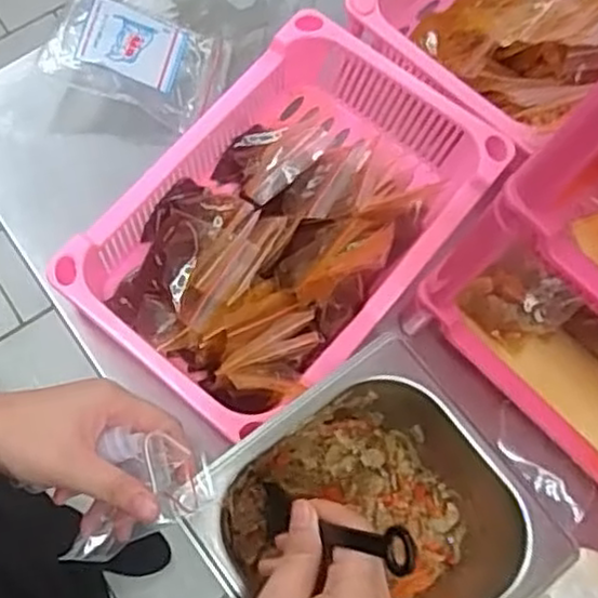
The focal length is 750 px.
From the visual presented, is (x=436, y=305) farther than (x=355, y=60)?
No

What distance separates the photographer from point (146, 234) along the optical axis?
571mm

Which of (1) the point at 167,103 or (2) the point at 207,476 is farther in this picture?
(1) the point at 167,103

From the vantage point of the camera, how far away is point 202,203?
1.847 feet

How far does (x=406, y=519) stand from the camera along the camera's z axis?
528 mm

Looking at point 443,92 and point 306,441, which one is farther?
point 443,92

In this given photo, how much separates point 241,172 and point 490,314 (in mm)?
211

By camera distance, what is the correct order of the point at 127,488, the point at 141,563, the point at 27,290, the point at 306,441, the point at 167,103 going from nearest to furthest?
the point at 127,488 < the point at 306,441 < the point at 167,103 < the point at 141,563 < the point at 27,290

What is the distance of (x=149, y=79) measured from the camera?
60.2 centimetres

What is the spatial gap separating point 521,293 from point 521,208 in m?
0.179

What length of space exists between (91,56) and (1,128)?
0.330ft

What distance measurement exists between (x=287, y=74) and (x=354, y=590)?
423 mm

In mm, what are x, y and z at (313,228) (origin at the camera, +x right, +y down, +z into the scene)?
(6, -52, 565)

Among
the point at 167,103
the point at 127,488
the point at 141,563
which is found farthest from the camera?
the point at 141,563

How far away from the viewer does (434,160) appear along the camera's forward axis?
25.22 inches

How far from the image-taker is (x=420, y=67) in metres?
0.627

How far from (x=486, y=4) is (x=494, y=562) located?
0.437 metres

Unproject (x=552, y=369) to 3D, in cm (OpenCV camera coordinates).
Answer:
(17.4, 5.0, 58.6)

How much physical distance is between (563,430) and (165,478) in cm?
26.4

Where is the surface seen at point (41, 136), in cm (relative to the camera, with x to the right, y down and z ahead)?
(-22.1, -14.0, 61.1)

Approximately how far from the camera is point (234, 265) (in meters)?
0.515

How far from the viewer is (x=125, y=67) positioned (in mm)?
595

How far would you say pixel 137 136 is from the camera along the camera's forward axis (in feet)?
2.030
